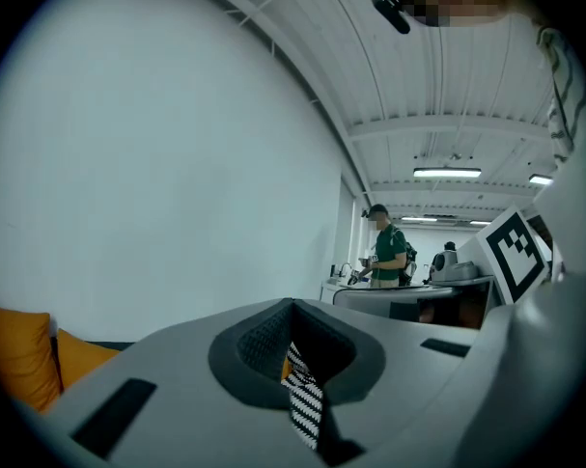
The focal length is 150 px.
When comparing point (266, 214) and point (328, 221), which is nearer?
point (266, 214)

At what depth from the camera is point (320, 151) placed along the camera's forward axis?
54.59 inches

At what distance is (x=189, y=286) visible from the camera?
0.529 metres

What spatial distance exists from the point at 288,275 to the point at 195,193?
2.711ft

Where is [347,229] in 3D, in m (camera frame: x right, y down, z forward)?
(1.098, -0.094, 2.869)

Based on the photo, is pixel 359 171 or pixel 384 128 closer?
pixel 384 128

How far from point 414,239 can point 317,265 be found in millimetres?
4547

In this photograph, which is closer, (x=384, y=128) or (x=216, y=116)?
(x=216, y=116)

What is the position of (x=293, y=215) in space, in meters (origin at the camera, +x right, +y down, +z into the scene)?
(0.007, -0.139, 1.097)

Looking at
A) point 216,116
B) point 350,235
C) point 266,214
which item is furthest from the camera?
point 350,235

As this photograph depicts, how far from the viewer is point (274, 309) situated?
0.090 metres

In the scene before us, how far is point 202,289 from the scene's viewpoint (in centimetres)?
57.6

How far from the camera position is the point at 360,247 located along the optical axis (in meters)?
3.707

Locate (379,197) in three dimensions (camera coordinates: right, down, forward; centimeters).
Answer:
(239.0, -99.2, 360.8)

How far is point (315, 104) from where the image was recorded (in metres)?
1.270

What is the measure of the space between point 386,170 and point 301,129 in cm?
224.7

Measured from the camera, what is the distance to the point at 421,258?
152.08 inches

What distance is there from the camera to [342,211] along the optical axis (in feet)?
8.386

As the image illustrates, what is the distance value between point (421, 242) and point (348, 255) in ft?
9.977

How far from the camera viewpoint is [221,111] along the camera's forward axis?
0.545 metres

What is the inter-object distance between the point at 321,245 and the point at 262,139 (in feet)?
3.744

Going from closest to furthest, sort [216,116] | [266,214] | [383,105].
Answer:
1. [216,116]
2. [266,214]
3. [383,105]

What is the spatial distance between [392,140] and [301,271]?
2.226m
